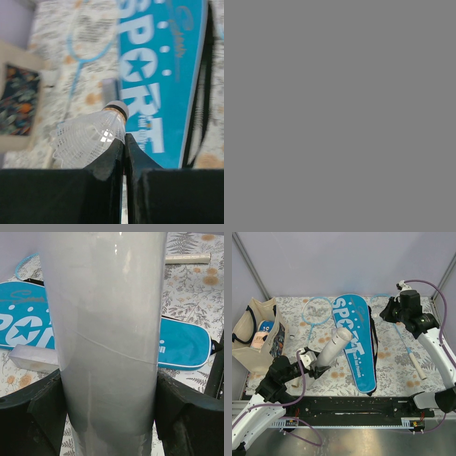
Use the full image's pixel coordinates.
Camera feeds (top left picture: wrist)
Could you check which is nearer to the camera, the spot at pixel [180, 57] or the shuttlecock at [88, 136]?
the shuttlecock at [88, 136]
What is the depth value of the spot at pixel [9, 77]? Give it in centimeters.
about 58.1 cm
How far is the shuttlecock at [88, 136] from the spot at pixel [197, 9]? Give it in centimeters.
about 42.6 cm
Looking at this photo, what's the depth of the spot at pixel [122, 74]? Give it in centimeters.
about 50.3 cm
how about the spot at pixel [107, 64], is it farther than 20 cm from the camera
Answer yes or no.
yes
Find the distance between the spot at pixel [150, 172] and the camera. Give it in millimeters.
about 33 mm
